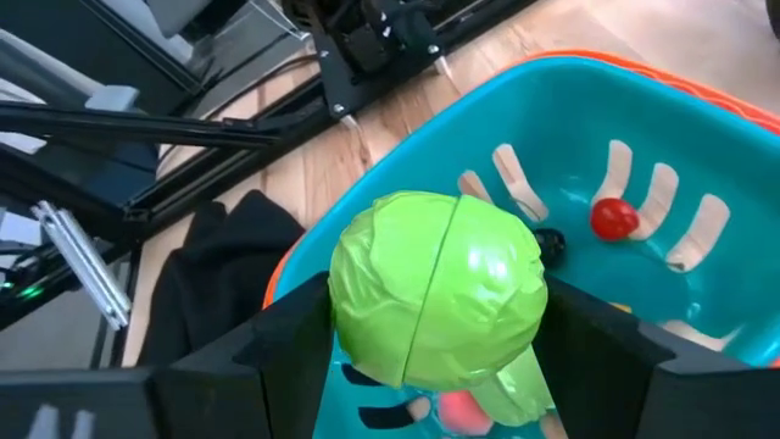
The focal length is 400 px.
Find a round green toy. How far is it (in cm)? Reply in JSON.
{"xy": [436, 281], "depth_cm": 8.0}
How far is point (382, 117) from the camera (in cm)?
39.1
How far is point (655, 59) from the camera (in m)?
0.285
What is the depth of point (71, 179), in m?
0.419
